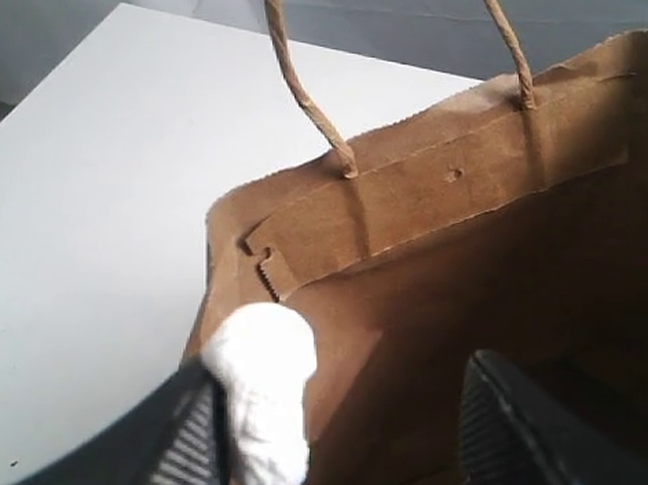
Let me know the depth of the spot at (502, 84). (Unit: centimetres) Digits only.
23.7
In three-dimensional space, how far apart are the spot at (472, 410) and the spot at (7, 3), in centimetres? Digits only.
148.9
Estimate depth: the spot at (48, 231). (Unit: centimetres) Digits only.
62.4
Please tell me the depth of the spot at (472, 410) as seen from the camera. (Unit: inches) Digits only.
4.3
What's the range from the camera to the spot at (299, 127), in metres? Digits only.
0.615
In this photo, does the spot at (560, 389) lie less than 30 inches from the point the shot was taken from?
Yep.
